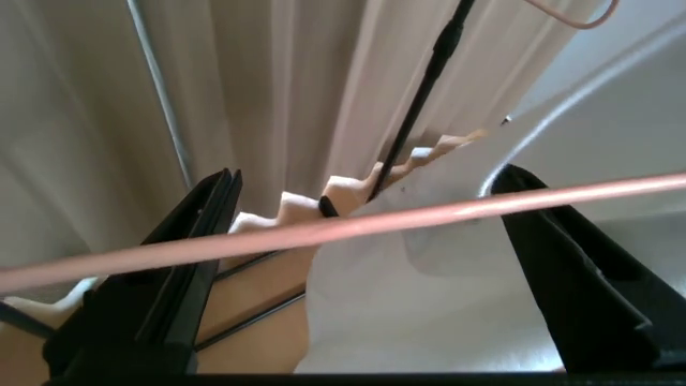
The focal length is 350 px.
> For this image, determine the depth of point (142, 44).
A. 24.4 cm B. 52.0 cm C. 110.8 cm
B
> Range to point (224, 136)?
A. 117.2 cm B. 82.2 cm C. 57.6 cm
B
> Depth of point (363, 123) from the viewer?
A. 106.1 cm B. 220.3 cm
A
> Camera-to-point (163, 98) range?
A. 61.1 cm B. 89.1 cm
A
